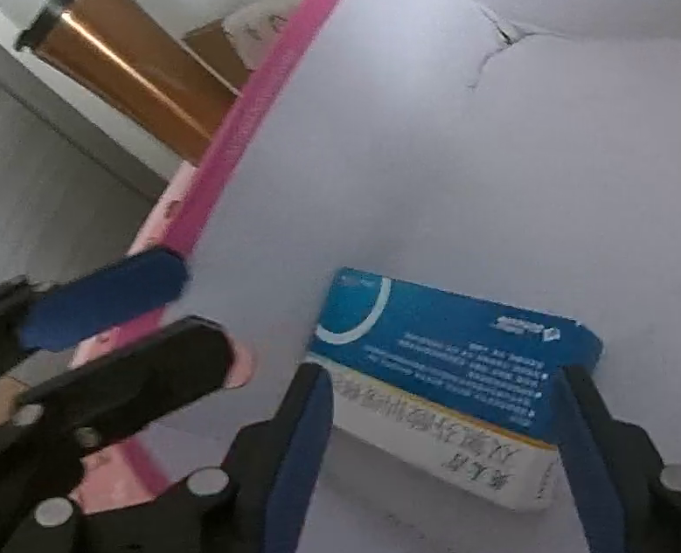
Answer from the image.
### Is the point at (444, 374) farther from the camera than the point at (116, 136), or is it the other way around?
point at (116, 136)

### depth check: the point at (556, 321) vs the point at (542, 99), which is farther
point at (542, 99)

### Which is at less depth: the point at (658, 190) or the point at (407, 252)?
point at (658, 190)

### How far is the point at (452, 528) from where the picture was taken in cm?
17.3

### Estimate how far the point at (444, 374) lies from the point at (542, 99) in the physical scene. Answer in cm.
13.8

### Estimate, in the real 3D scene, the distance from the point at (556, 321) to the point at (407, 252). Answer in cm.
10.0

